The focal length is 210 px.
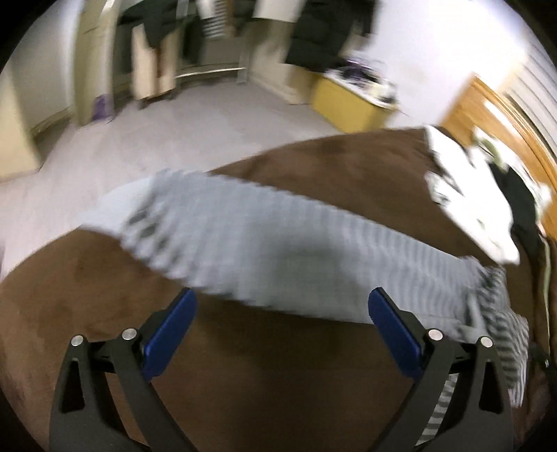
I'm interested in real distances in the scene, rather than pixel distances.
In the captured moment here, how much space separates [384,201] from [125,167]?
3.545 feet

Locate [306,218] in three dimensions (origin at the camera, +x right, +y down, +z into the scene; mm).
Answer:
(28, -12, 228)

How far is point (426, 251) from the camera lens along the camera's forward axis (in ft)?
0.84

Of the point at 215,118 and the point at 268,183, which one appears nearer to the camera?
the point at 268,183

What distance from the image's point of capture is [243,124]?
3.809ft

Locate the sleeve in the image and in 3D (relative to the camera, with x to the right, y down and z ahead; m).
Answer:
(278, 243), at (-0.002, 0.013, 0.207)

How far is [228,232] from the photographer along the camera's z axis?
0.648 feet

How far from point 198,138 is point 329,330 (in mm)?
1124

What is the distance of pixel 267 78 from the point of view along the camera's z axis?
4.756 feet

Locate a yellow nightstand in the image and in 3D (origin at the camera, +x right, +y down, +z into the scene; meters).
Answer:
(348, 104), at (0.434, -0.806, 1.149)

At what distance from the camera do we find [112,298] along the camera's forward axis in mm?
150

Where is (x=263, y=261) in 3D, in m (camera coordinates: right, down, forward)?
(-0.015, 0.029, 0.195)

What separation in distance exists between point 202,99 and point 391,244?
5.064 feet

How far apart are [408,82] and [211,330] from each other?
5.559 ft

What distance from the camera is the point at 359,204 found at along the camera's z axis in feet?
0.96

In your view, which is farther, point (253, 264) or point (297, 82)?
point (297, 82)

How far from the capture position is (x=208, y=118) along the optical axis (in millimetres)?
1134

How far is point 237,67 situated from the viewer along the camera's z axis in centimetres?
140.5

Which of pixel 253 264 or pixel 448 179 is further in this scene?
pixel 448 179
